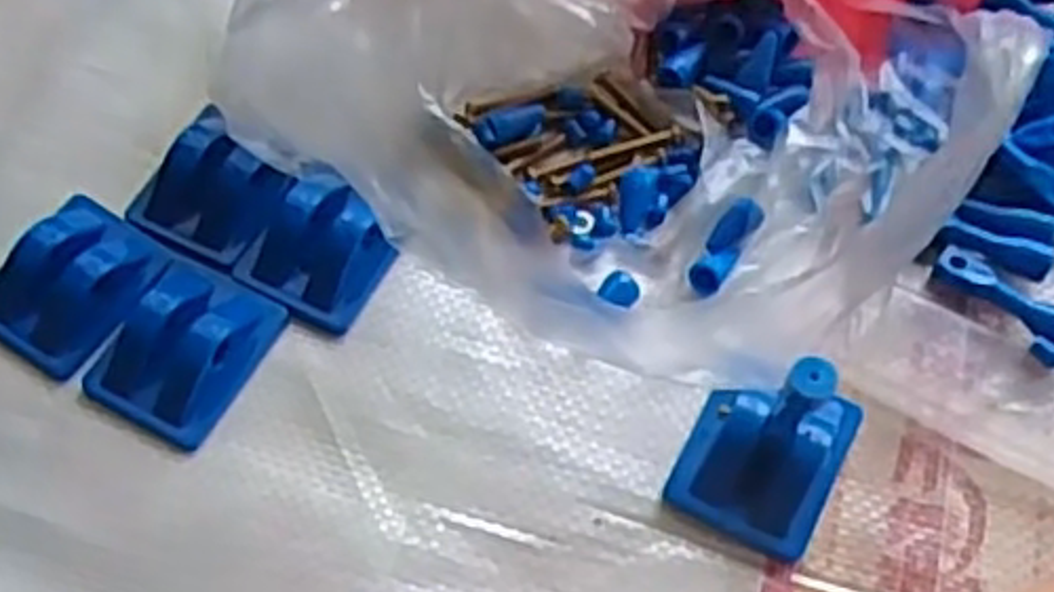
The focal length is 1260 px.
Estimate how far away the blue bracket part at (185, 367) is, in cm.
30.9
